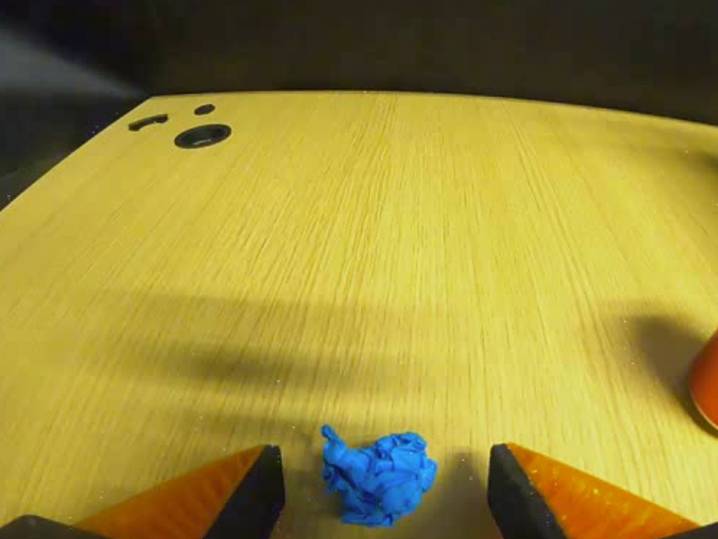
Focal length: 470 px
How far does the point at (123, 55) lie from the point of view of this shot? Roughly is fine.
41 centimetres
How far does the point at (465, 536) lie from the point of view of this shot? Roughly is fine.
13 centimetres
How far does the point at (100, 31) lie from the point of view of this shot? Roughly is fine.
37 centimetres
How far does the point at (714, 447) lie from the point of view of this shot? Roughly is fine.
15 centimetres
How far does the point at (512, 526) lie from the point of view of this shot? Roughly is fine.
11 centimetres
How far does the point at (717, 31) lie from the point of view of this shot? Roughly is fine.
30 centimetres
